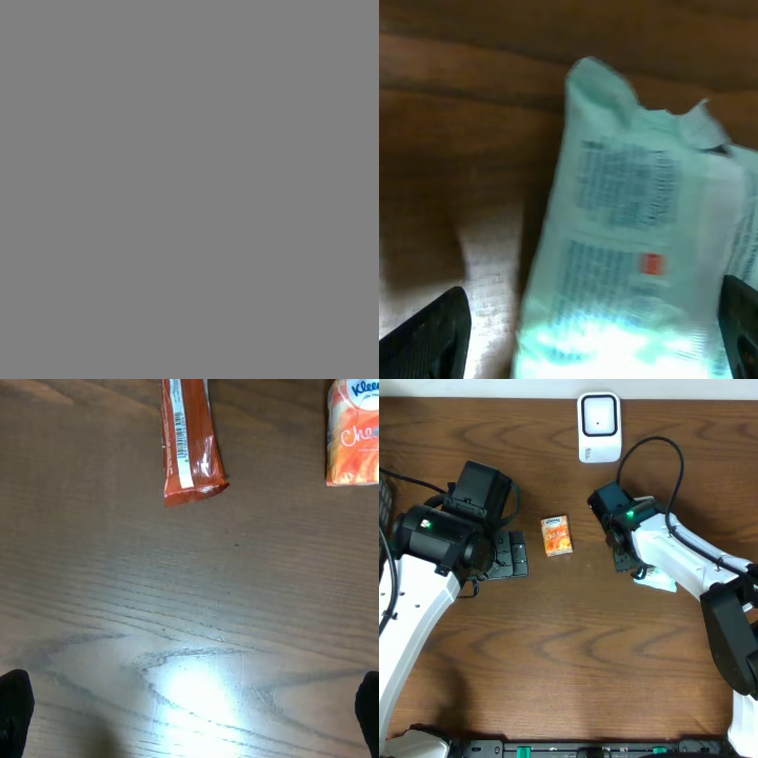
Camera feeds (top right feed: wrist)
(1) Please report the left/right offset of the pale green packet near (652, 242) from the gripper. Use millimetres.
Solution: For the pale green packet near (652, 242): 19 mm to the right.
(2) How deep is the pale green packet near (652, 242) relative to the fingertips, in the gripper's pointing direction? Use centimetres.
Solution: Around 0.9 cm forward.
